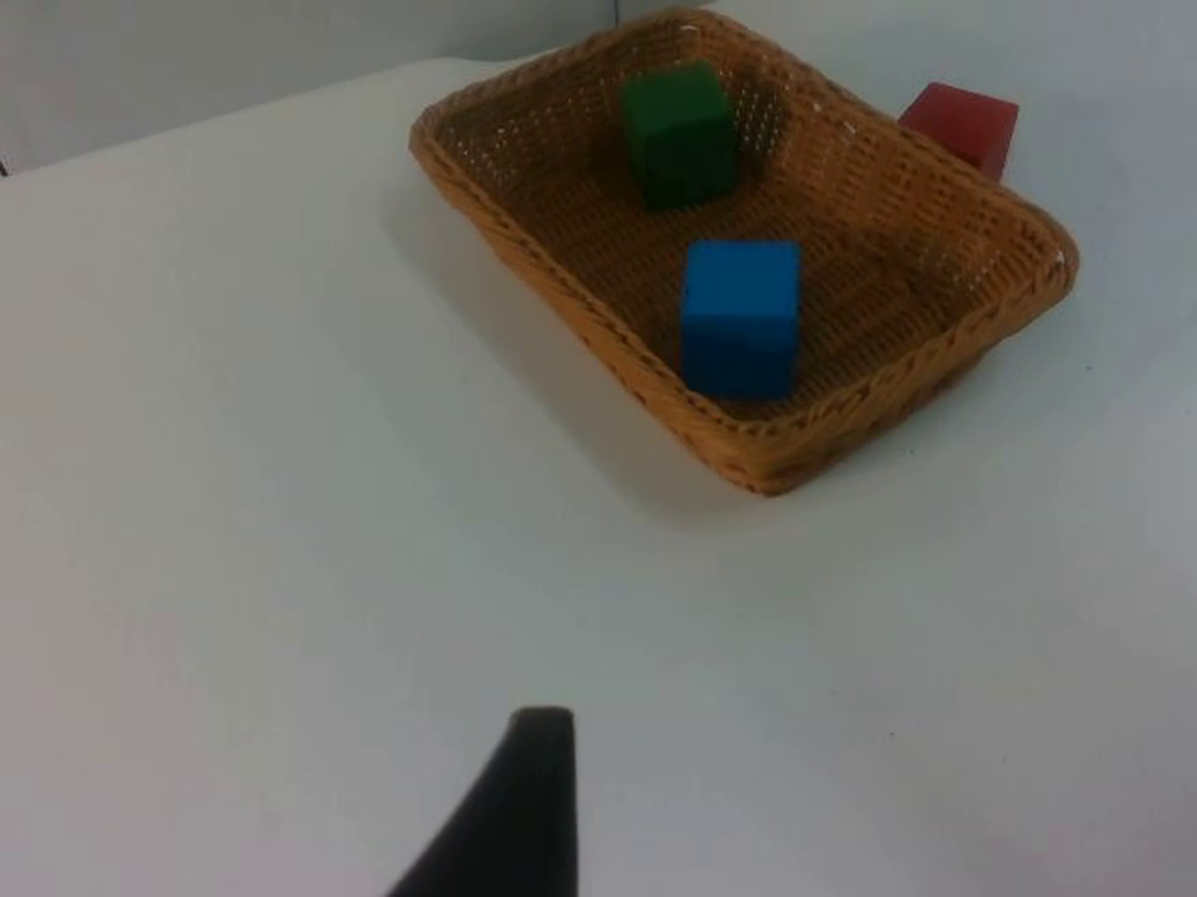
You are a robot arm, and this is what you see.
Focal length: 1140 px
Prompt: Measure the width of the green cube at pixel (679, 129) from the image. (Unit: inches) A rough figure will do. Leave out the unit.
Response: 2

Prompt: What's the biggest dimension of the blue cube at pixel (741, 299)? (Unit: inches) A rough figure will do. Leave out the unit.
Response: 3

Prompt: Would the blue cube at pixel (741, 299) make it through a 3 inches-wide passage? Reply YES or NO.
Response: YES

